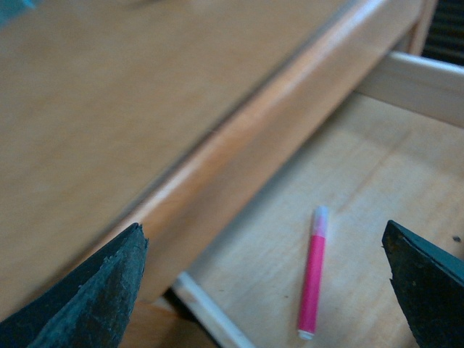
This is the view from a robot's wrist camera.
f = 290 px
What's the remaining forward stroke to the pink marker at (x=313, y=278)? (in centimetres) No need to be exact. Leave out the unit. 12
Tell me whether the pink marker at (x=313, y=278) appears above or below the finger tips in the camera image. below
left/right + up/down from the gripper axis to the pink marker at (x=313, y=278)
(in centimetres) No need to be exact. right by 7, down by 16
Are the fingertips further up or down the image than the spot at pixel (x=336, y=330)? up
